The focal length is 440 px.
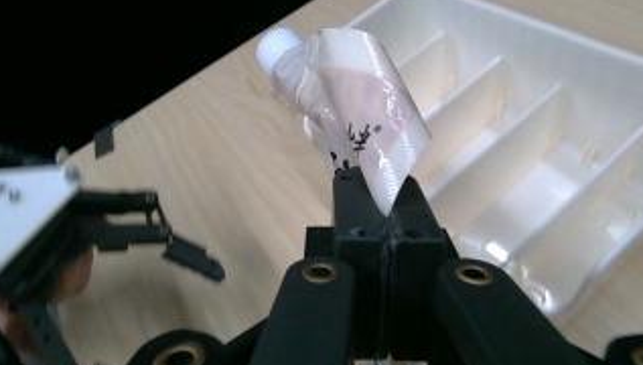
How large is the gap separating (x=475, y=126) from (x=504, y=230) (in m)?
0.083

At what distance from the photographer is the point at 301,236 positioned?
13.45 inches

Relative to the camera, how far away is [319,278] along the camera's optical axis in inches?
2.79

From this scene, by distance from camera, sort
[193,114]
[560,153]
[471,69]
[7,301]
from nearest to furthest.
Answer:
[7,301], [560,153], [471,69], [193,114]

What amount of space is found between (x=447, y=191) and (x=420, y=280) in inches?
7.56

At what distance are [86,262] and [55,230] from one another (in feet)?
0.180

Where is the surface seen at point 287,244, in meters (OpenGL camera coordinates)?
(-0.026, -0.047, -0.341)

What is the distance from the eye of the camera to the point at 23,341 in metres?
0.230

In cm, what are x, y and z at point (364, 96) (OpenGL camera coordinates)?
(0.9, 1.9, -9.7)

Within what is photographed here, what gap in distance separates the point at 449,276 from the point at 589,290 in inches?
7.49

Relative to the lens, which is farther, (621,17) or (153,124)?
(153,124)

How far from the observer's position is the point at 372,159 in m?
0.093

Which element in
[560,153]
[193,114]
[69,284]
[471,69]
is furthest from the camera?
[193,114]

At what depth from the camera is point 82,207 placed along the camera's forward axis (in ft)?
0.831

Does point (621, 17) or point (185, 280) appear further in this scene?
point (621, 17)

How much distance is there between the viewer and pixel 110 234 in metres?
0.256

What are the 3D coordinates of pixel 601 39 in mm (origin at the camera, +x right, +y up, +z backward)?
(240, 123, -369)

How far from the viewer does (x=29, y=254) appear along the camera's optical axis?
23.3 cm

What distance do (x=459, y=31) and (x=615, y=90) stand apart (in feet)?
0.391

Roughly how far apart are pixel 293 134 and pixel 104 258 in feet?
0.653

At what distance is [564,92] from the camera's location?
0.283 meters

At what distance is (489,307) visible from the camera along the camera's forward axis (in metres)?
0.063
